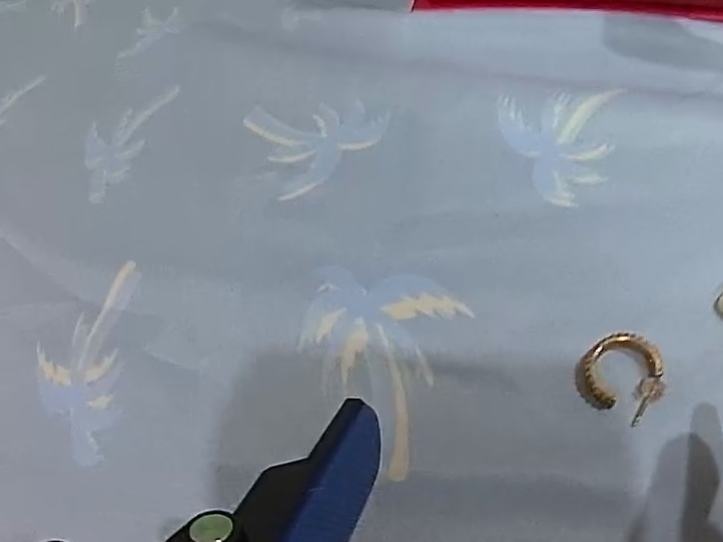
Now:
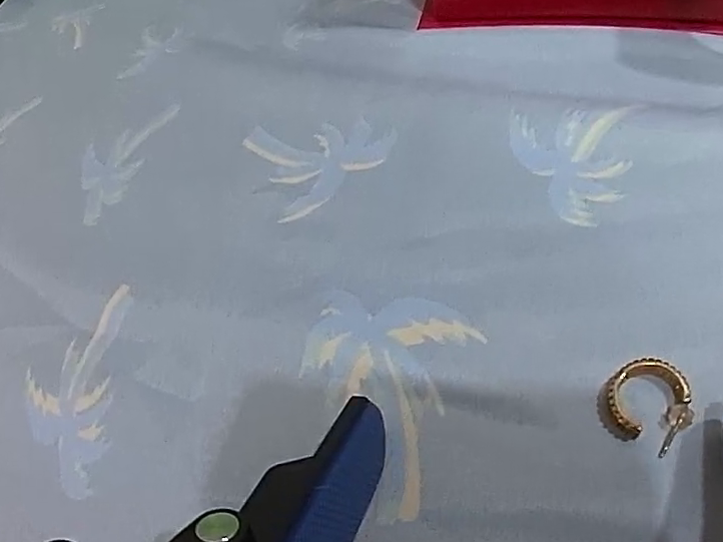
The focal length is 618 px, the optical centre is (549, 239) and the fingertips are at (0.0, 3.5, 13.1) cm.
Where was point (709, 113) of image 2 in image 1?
[691, 98]
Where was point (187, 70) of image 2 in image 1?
[187, 50]
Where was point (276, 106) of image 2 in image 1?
[275, 87]
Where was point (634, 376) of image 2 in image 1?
[610, 349]
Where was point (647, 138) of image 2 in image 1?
[630, 122]
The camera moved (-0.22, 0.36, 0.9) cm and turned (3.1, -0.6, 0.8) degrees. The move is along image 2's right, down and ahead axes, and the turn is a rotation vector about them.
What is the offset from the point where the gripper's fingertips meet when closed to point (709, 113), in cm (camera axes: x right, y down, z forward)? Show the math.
Same point in image 1: (691, 98)
Lens distortion: small
With the camera's turn undone = (691, 98) rotated by (-3.1, 0.6, -0.8) degrees = (695, 130)
Disparity in y = 130 − 113 = 17 px
Pixels from centre = 130 − 239 = -109 px
Depth = (focal length × move down − pixels from centre × move ahead) / disparity = (618 × 0.36 − (-109) × 0.9) / 17 = (222.48 − (-98.1)) / 17 = 320.58 / 17 = 18.9 cm
Right of the camera ≈ 5.0 cm
Down from the camera ≈ -4.0 cm
Offset = (right, down, depth) − fingertips = (5.0, -4.0, 18.9) − (0.0, 3.5, 13.1) = (5.0, -7.5, 5.8) cm
Between the fingers? no
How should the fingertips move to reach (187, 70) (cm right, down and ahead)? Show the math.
Same point in image 1: (187, 50)
Lens distortion: too large to triangulate
Estimated depth ≈ 21.0 cm
Right of the camera ≈ -14.5 cm
Down from the camera ≈ -6.7 cm
Offset = (right, down, depth) − fingertips = (-14.5, -6.7, 21.0) − (0.0, 3.5, 13.1) = (-14.5, -10.2, 7.9) cm
Between the fingers? no
